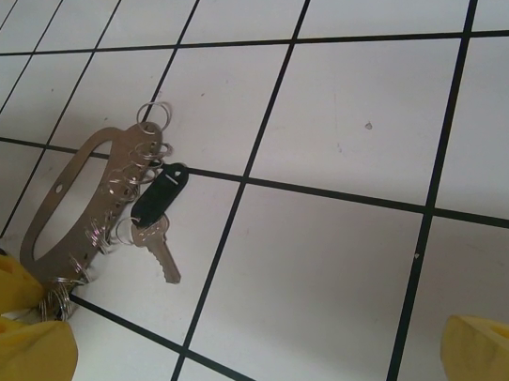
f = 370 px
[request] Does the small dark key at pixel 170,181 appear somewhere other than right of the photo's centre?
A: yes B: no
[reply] A
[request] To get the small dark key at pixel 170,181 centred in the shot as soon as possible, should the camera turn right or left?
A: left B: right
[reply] A
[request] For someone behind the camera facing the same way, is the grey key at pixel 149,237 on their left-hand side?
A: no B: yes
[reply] B
